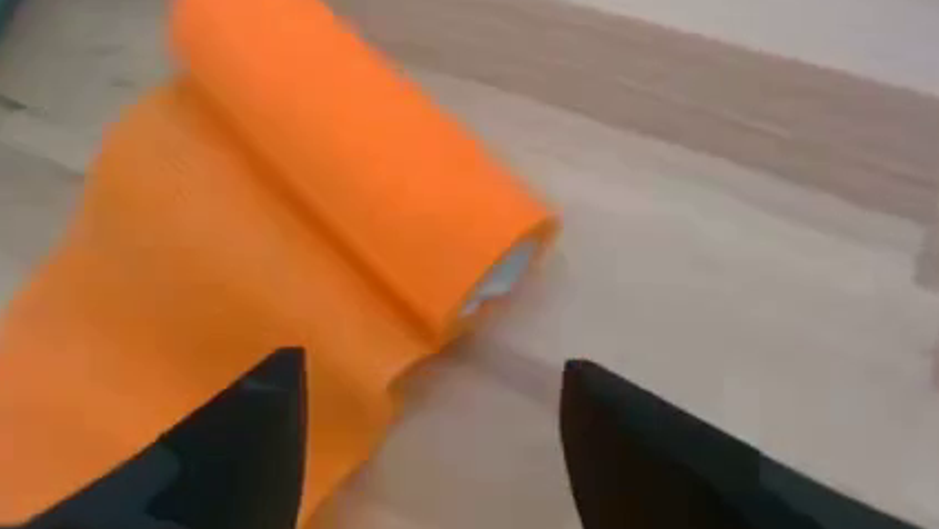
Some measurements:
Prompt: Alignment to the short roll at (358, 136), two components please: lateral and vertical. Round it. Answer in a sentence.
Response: You point straight at the short roll at (358, 136) after moving 1 cm to the left and 3 cm up.

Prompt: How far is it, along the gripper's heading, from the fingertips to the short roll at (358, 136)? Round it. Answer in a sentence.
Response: Counting only the direction the gripper points, the short roll at (358, 136) is ahead of the jaw tips by 6 cm.

